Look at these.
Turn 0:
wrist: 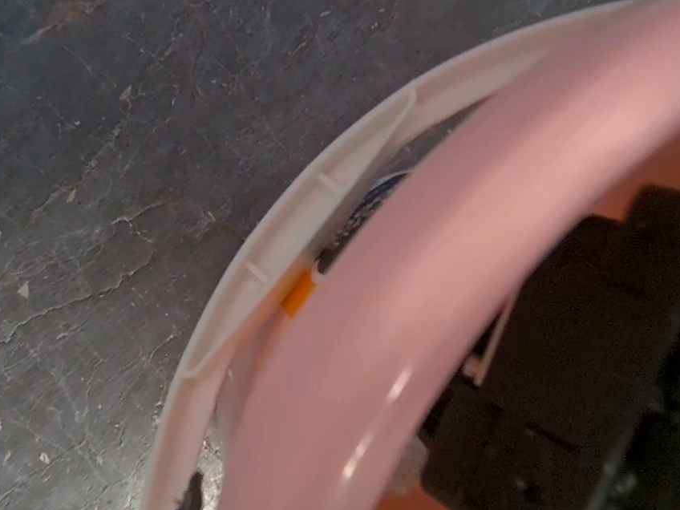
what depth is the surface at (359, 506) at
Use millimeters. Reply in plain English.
Relative to the camera, the surface at (359, 506) sits at a depth of 63mm.

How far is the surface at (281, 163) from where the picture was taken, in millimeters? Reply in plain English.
The image puts the surface at (281, 163) at a depth of 243mm.

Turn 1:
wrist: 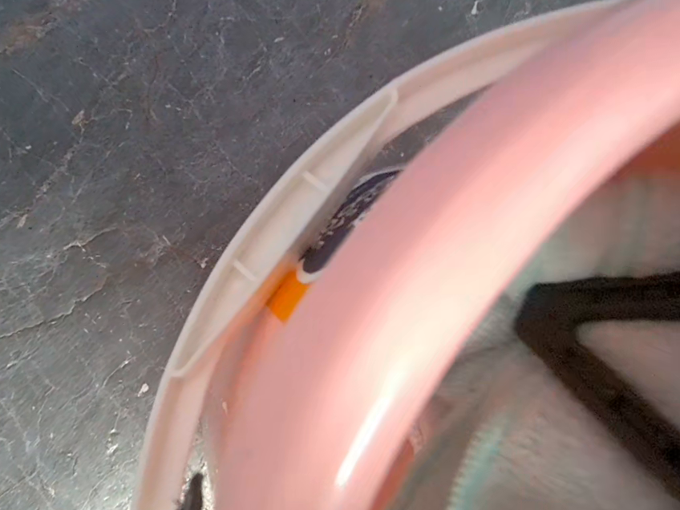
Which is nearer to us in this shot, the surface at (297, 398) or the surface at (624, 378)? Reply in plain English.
Between the surface at (297, 398) and the surface at (624, 378), the one more in the foreground is the surface at (297, 398).

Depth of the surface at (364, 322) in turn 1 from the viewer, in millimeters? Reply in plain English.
The surface at (364, 322) in turn 1 has a depth from the camera of 65mm.

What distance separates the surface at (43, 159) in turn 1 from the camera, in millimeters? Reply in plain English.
The surface at (43, 159) in turn 1 sits 207mm from the camera.

